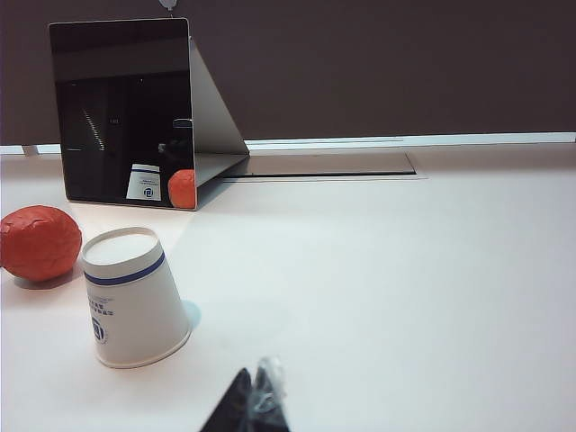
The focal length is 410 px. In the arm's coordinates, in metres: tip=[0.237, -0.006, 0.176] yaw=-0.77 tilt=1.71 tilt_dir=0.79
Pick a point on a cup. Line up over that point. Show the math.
Cup: at (140, 321)
Going straight down, the gripper lands: below the image
Gap right in the image ≈ -0.110 m
Gap up in the image ≈ 0.165 m
Image right, in the arm's axes = (cos(yaw), sin(yaw)) = (cos(-0.77), sin(-0.77)) = (0.718, -0.696)
Image up, in the arm's axes = (-sin(yaw), cos(yaw)) = (0.696, 0.718)
Move = gap right * image right + gap up * image up = -0.110 * (0.718, -0.696) + 0.165 * (0.696, 0.718) = (0.036, 0.195) m
New position = tip + move = (0.237, -0.006) + (0.036, 0.195) = (0.273, 0.189) m
Distance to move = sqrt(0.036^2 + 0.195^2) = 0.198 m
Lined up to begin with (within 0.02 m)? 0.198 >= 0.02, so no
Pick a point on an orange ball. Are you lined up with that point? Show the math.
Orange ball: at (40, 238)
Going straight down, the gripper lands: below the image
Gap right in the image ≈ -0.232 m
Gap up in the image ≈ 0.259 m
Image right, in the arm's axes = (cos(yaw), sin(yaw)) = (cos(-0.77), sin(-0.77)) = (0.718, -0.696)
Image up, in the arm's axes = (-sin(yaw), cos(yaw)) = (0.696, 0.718)
Move = gap right * image right + gap up * image up = -0.232 * (0.718, -0.696) + 0.259 * (0.696, 0.718) = (0.014, 0.347) m
New position = tip + move = (0.237, -0.006) + (0.014, 0.347) = (0.251, 0.341) m
Distance to move = sqrt(0.014^2 + 0.347^2) = 0.347 m
Lined up (within 0.02 m)? 0.347 >= 0.02, so no
